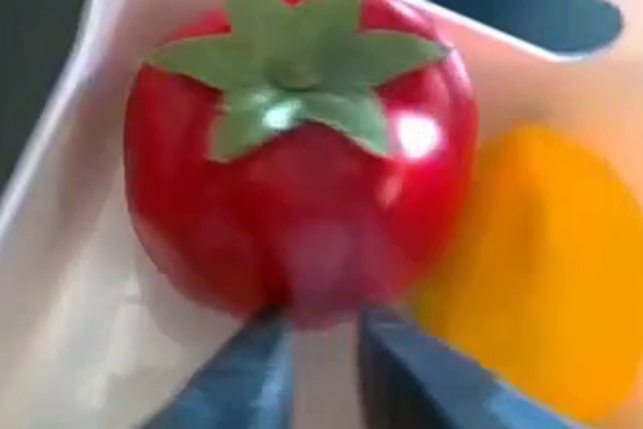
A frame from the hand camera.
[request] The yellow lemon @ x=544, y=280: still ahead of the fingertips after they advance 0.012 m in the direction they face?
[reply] yes
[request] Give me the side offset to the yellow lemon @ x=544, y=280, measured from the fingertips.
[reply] right 1.8 in
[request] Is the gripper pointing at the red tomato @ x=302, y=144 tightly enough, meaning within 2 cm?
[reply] no
